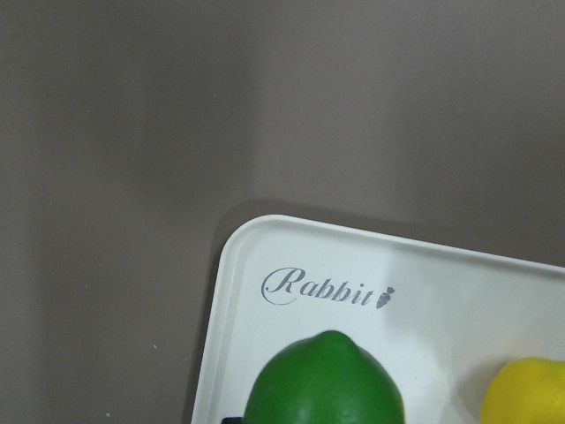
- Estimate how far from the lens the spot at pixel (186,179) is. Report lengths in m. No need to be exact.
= 0.26
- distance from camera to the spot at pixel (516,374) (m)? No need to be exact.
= 0.28
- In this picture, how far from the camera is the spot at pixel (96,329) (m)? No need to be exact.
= 0.28
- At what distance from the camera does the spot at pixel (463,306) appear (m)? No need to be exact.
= 0.29
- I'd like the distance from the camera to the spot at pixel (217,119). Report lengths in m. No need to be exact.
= 0.25
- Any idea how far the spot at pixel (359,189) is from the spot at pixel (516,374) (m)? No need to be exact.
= 0.17
